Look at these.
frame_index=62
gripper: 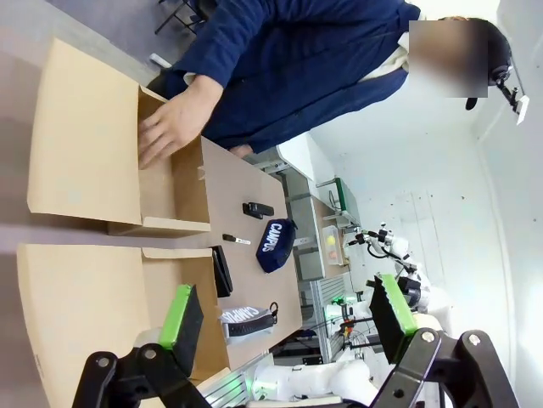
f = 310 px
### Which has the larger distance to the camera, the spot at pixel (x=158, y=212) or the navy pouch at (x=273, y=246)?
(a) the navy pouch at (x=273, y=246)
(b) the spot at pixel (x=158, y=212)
a

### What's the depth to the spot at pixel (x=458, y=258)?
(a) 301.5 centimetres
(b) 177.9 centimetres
a

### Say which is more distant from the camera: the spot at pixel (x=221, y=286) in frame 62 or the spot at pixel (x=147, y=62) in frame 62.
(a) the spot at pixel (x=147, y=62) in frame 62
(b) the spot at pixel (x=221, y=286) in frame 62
a

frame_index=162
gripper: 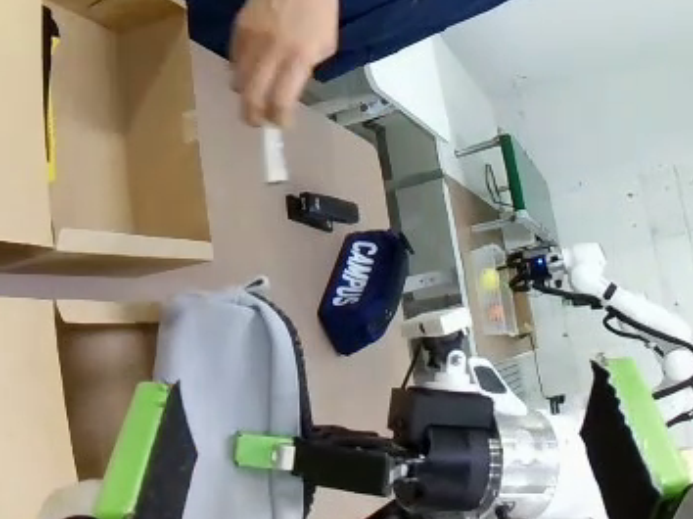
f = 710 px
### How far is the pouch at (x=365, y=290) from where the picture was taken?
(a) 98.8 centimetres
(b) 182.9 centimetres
a

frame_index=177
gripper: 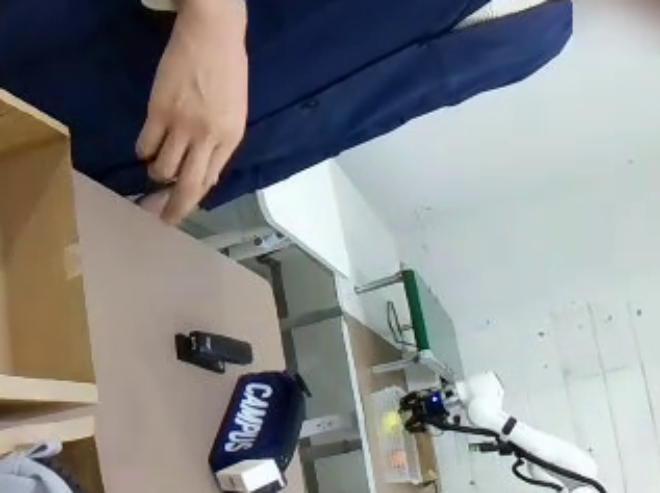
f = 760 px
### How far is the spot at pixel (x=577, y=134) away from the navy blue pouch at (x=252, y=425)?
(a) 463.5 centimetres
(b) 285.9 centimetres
b

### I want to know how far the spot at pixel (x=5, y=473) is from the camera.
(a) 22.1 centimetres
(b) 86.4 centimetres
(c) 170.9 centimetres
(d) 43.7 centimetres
d

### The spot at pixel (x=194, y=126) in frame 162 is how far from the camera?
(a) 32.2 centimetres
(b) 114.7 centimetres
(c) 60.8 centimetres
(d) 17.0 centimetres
c

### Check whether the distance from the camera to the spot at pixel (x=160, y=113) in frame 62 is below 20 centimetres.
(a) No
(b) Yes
a

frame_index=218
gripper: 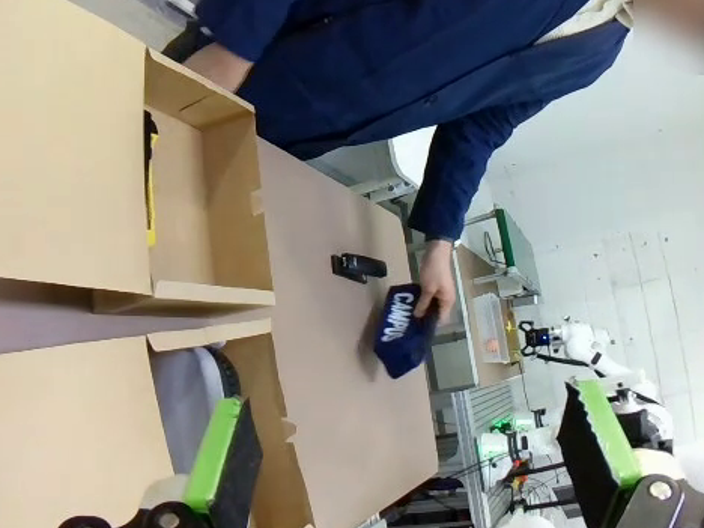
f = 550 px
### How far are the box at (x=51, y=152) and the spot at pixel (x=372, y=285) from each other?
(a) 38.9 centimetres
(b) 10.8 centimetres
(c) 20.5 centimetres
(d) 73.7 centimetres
d

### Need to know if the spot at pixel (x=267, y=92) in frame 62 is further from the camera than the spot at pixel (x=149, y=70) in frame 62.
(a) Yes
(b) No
b

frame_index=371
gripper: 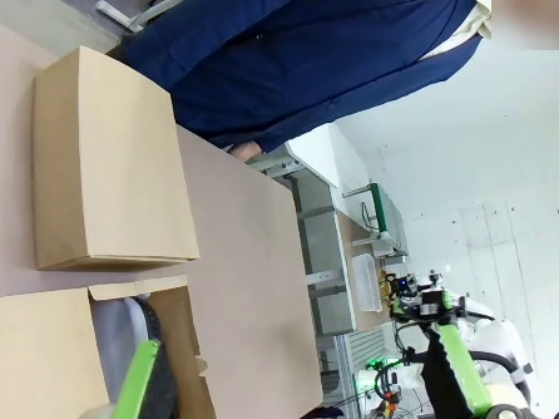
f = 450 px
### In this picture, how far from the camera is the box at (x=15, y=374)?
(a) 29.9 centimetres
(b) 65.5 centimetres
a

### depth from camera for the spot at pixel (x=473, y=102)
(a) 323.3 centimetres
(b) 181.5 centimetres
a

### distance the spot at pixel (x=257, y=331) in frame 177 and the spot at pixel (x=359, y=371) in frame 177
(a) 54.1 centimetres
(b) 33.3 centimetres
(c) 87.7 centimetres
c

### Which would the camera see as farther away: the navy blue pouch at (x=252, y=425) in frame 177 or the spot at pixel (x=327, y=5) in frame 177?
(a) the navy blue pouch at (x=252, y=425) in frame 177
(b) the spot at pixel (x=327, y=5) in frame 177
a

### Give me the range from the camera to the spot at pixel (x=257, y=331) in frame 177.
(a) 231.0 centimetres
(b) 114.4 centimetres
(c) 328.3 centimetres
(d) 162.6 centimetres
b

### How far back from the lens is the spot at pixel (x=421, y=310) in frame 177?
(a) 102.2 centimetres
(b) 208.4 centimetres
b

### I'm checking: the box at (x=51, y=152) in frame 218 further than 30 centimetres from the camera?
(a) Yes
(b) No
a

